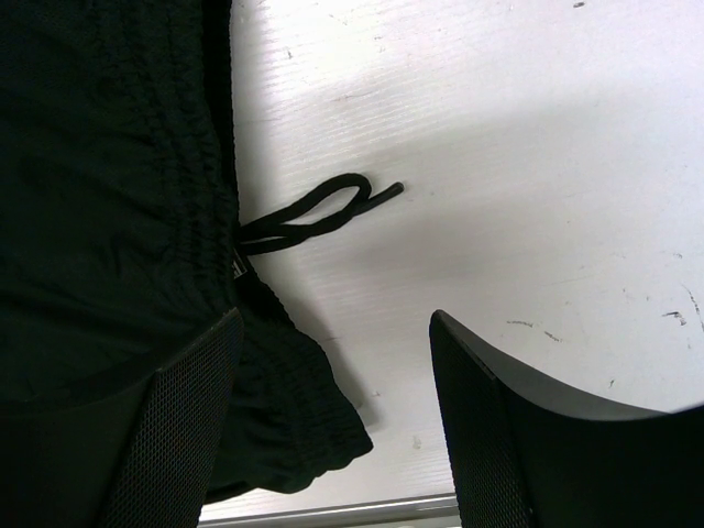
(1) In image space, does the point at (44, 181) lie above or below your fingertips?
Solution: Above.
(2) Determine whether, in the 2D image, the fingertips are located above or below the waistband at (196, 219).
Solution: Below.
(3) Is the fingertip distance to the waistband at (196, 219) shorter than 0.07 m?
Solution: No.
